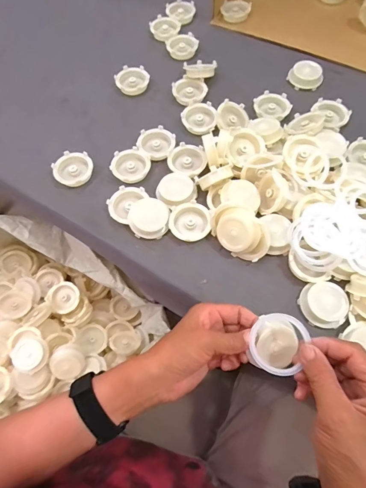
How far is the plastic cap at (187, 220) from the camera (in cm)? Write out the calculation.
Edge pixels: (168, 223), (211, 223)
Physical size ≈ 5.9 cm
Apparent size = 211 - 168 = 43 px
Focal length ≈ 330 px
Distance = focal length · physical size / apparent size = 330 · 5.9 / 43 = 45.3 cm
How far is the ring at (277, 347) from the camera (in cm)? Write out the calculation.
Edge pixels: (279, 313), (279, 376)
Physical size ≈ 6.1 cm
Apparent size = 376 - 313 = 63 px
Distance = focal length · physical size / apparent size = 330 · 6.1 / 63 = 32.0 cm
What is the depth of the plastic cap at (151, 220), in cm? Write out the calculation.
Edge pixels: (127, 218), (168, 218)
Physical size ≈ 5.7 cm
Apparent size = 168 - 127 = 41 px
Distance = focal length · physical size / apparent size = 330 · 5.7 / 41 = 45.9 cm
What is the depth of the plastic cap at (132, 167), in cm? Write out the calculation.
Edge pixels: (109, 165), (151, 165)
Physical size ≈ 6.3 cm
Apparent size = 151 - 109 = 42 px
Distance = focal length · physical size / apparent size = 330 · 6.3 / 42 = 49.5 cm
